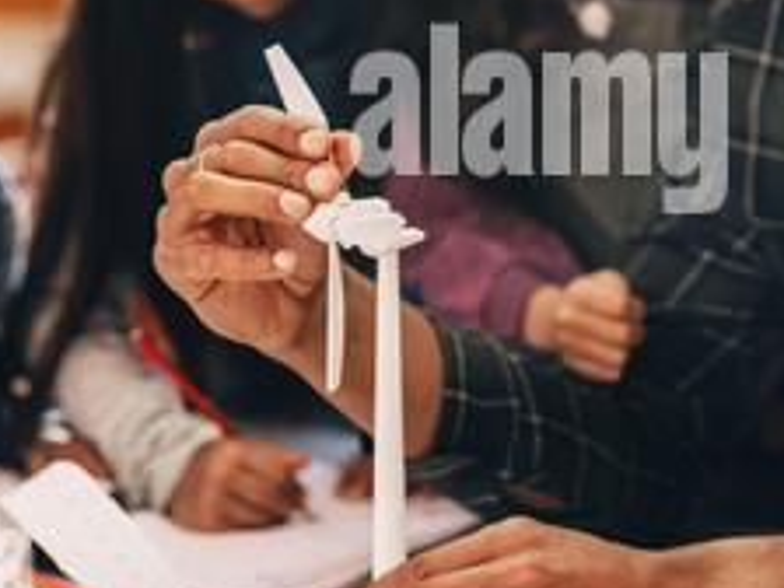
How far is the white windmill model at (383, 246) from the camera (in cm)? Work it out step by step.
Endpoints: (280, 44), (376, 580)
Physical span ≈ 26.1 cm
Apparent span = √((376 − 280)² + (580 − 44)²) = 545 px
Focal length ≈ 2120 px
Depth = focal length × physical span ÷ apparent span = 2120 × 26.1 ÷ 545 = 101.5 cm
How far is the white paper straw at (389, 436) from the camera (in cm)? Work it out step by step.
Endpoints: (389, 254), (389, 572)
Physical span ≈ 15.3 cm
Apparent span = 572 − 254 = 318 px
Depth = focal length × physical span ÷ apparent span = 2120 × 15.3 ÷ 318 = 102.0 cm
